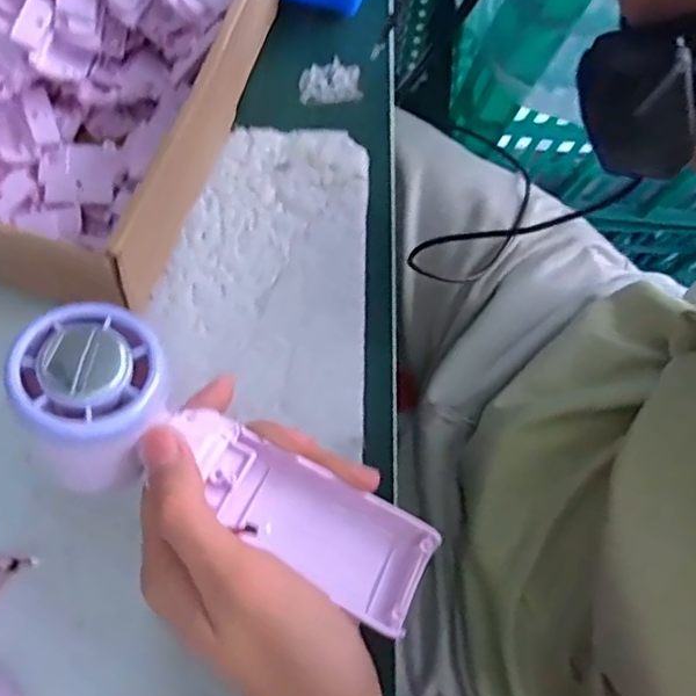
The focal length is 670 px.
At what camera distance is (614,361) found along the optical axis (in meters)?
0.44

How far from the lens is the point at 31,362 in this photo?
220 mm

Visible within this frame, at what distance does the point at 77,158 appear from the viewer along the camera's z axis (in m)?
0.30

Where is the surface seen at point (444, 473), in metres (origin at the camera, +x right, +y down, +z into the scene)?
(0.062, 0.087, 0.464)

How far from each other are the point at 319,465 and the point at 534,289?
30.2 centimetres

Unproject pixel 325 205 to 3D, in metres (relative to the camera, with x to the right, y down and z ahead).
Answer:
(-0.013, -0.068, 0.335)

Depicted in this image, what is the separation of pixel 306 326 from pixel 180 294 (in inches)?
2.42

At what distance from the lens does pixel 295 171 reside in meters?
0.34

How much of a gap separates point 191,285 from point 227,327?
27mm

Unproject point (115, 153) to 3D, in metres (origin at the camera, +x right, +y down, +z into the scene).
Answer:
(-0.109, -0.090, 0.305)

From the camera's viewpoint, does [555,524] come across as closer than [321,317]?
No

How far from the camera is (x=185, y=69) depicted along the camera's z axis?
305 millimetres

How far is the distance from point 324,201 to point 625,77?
0.14 metres

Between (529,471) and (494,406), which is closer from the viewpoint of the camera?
(529,471)

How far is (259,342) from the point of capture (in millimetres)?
307

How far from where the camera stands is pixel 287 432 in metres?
0.26

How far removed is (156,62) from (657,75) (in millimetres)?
211

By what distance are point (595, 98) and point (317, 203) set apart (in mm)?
128

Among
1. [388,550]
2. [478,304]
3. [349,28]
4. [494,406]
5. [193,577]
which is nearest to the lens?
[193,577]

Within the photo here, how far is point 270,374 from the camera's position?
0.30m

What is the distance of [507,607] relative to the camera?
0.39 m

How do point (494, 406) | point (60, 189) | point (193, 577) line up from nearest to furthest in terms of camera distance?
point (193, 577) < point (60, 189) < point (494, 406)

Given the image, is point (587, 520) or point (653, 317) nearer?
point (587, 520)
